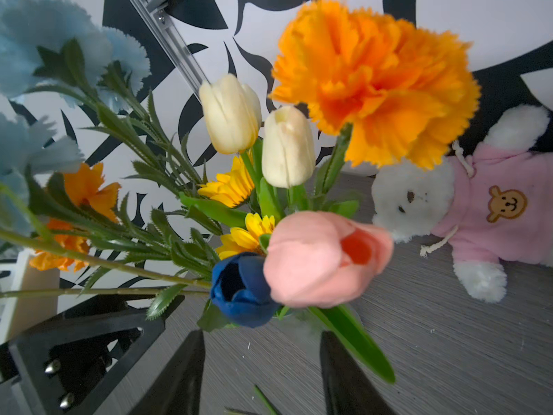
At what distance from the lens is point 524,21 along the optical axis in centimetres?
23.4

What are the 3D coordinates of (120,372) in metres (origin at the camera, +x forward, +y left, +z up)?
(0.153, 0.106, -0.104)

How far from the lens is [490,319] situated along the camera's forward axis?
28.4cm

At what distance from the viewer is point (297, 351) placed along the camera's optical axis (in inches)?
13.97

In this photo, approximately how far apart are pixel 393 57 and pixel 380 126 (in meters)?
0.020

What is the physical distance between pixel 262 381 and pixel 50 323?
300 millimetres

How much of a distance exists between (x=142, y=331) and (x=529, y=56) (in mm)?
435

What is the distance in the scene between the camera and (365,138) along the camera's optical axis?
0.082 m

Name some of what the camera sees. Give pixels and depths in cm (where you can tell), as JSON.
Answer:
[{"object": "dark-blue tulip", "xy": [241, 287]}, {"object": "pink tulip", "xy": [325, 258], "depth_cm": 6.6}]

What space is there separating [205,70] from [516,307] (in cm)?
64.3

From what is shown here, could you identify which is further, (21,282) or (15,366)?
(21,282)

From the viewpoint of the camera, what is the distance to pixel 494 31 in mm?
250

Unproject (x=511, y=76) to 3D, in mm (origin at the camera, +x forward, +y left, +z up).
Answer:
(269, -265, 138)

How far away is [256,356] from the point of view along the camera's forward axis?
0.376m

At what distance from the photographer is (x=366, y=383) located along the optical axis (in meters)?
0.064

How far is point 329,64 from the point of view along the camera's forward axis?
0.084 metres

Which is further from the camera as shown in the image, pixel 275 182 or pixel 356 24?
pixel 275 182

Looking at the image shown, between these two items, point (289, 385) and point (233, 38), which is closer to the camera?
point (289, 385)
